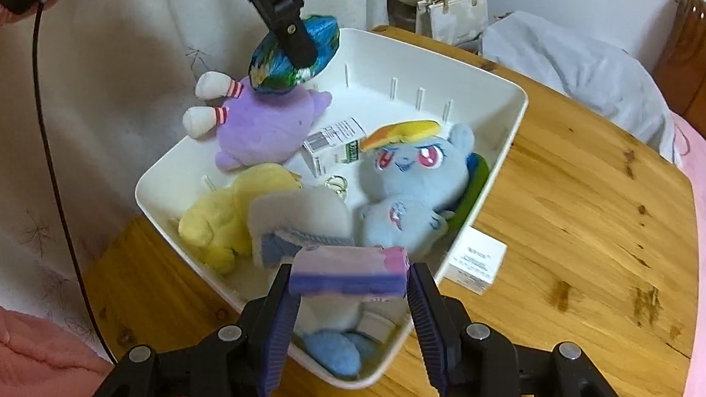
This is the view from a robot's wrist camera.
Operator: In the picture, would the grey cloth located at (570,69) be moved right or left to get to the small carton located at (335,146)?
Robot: left
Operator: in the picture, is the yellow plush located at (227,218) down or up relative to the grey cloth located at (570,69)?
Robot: down
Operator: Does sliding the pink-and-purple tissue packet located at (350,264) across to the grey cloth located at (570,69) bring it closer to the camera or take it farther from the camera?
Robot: farther
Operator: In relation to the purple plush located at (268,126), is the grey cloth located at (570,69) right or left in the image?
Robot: right
